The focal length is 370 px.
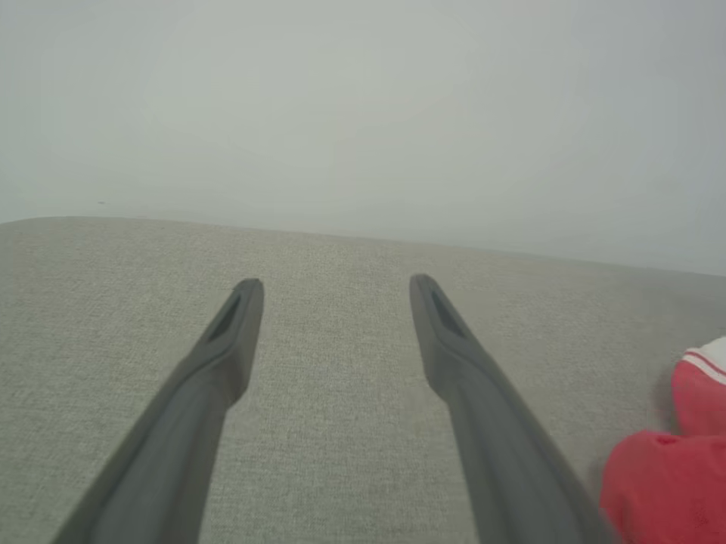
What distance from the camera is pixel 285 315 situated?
0.283m

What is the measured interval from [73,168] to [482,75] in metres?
0.620

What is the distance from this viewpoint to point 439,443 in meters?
0.211

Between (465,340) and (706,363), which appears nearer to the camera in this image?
(465,340)

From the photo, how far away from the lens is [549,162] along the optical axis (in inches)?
22.52

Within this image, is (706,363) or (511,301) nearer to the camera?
(706,363)

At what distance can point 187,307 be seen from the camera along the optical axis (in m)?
0.280

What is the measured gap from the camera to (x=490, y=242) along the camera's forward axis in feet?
2.098

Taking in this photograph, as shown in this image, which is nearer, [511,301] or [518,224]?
[511,301]

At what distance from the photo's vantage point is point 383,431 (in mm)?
212

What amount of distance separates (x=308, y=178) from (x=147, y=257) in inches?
11.45

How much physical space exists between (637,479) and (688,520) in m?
0.024

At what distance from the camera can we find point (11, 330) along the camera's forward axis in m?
0.240

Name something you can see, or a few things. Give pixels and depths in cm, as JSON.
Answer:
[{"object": "pale wall", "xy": [356, 113], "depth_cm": 52.0}]

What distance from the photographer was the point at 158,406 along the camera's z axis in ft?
0.210

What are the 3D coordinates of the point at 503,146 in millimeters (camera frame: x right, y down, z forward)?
(211, -189, 555)

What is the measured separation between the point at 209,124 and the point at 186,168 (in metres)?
0.080

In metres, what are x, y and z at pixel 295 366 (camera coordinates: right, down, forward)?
(-0.044, 0.061, 0.243)
